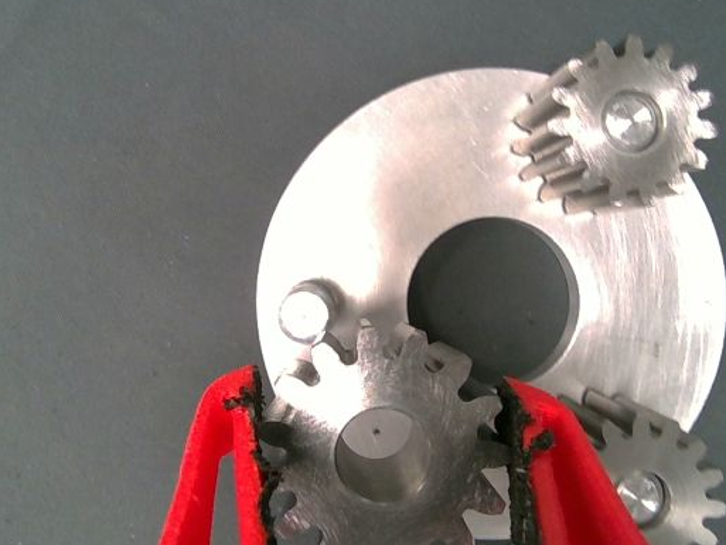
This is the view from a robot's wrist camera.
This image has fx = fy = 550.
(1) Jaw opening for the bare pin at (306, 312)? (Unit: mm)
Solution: 12mm
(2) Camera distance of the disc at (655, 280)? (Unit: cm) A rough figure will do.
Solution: 16cm
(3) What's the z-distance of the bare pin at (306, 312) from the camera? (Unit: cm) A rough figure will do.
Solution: 13cm
